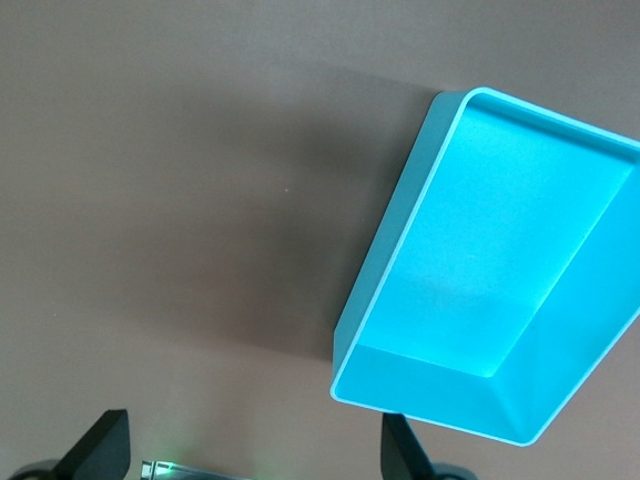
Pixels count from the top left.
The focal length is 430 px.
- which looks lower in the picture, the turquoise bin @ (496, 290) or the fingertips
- The fingertips.
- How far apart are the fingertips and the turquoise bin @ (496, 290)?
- 42.1 cm.
